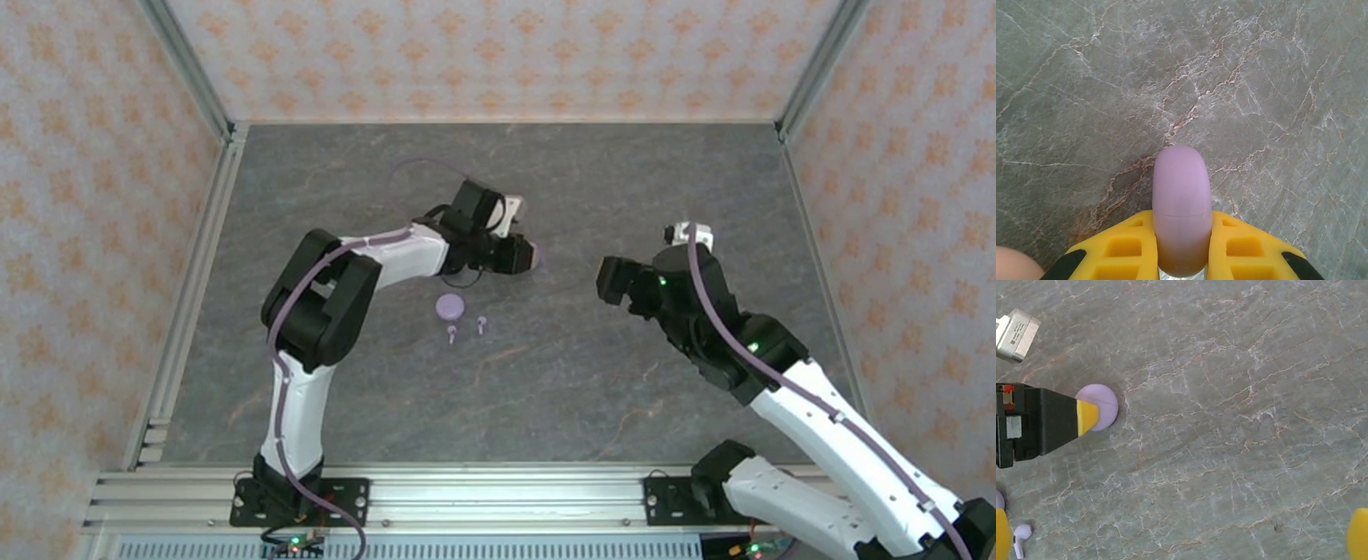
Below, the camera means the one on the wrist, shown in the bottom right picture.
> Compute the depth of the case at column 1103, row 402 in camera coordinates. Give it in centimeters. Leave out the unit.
36.6
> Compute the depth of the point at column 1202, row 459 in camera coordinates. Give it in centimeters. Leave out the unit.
33.0
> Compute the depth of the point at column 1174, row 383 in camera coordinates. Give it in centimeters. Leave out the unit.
37.2
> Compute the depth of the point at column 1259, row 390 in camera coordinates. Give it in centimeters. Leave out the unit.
34.0
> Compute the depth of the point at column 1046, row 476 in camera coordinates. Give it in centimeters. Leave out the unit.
37.5
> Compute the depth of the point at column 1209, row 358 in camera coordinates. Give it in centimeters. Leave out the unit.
37.1
